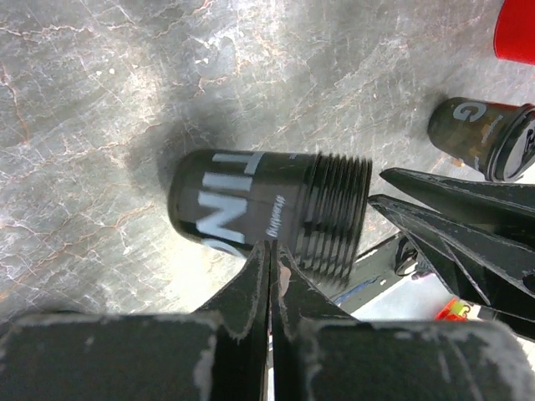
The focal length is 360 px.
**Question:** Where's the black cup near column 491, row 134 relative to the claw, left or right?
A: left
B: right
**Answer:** B

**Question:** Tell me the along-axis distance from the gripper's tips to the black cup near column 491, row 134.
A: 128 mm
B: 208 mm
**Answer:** B

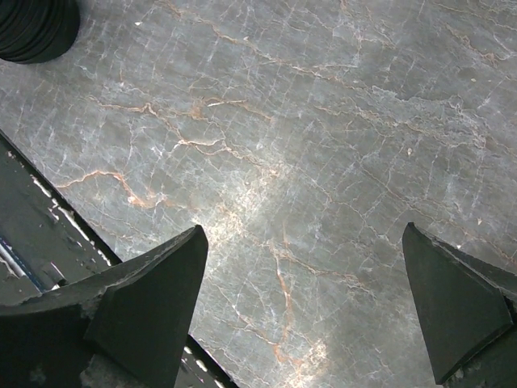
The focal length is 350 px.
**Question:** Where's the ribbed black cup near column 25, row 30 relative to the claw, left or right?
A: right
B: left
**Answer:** B

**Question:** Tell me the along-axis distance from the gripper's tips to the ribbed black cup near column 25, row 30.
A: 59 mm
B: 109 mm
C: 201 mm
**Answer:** C

